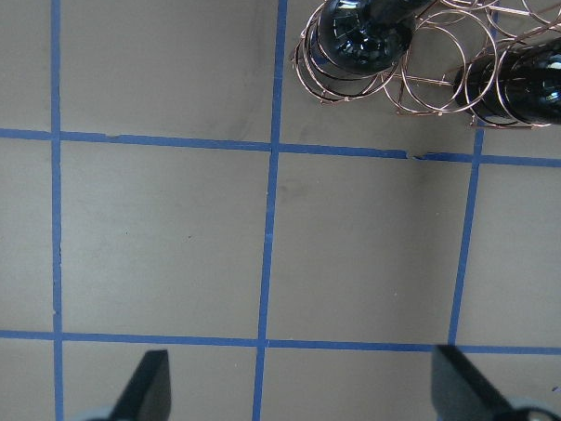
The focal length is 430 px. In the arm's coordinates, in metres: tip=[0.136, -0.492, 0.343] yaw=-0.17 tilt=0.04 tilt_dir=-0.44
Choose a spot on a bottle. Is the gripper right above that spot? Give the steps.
Bottle: at (366, 25)
Spot straight below the gripper: (267, 218)
Error right in the picture ≈ 0.064 m
Error up in the picture ≈ 0.160 m
Picture right, in the arm's axes = (cos(yaw), sin(yaw)) = (cos(-0.17), sin(-0.17)) = (0.986, -0.169)
Picture up, in the arm's axes = (-sin(yaw), cos(yaw)) = (0.169, 0.986)
Move = error right * picture right + error up * picture up = 0.064 * (0.986, -0.169) + 0.160 * (0.169, 0.986) = (0.090, 0.147) m
Goal = tip + move = (0.136, -0.492) + (0.090, 0.147) = (0.226, -0.345) m
Length of the move = sqrt(0.090^2 + 0.147^2) = 0.172 m
Lined up (within 0.02 m)? 0.172 >= 0.02, so no
